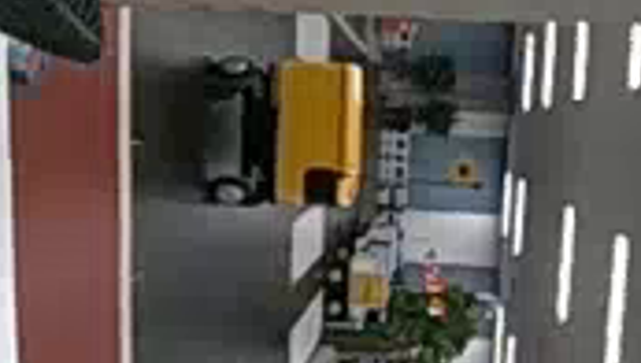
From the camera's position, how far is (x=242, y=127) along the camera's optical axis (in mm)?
4281

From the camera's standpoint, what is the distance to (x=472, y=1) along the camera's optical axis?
7.770ft

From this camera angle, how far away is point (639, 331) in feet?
18.56

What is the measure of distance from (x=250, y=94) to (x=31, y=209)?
1.96 m

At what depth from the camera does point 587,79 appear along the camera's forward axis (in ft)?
26.70

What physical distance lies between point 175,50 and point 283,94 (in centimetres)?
63.5

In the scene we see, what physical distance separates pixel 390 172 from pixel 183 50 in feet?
27.68

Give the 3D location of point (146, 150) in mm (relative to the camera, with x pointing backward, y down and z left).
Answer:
(-3404, -122, 700)

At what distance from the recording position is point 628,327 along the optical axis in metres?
5.97

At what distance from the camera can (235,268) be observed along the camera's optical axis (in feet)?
16.02

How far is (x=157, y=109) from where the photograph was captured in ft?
11.47

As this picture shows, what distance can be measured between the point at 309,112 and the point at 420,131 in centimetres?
800.0

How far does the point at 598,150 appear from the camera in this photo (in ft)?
24.46

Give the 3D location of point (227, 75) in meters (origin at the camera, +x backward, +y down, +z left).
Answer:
(-4.201, -0.527, 0.454)

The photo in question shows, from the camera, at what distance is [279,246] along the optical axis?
20.534 ft

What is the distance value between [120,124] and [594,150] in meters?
5.75

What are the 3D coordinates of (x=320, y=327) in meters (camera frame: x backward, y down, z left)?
(-8.531, 1.567, -0.015)
